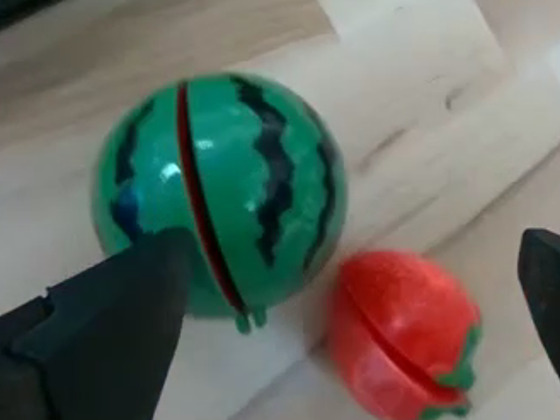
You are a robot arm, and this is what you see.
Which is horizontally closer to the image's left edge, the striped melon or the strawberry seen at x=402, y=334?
the striped melon
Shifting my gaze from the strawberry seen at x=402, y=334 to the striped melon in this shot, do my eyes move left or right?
left
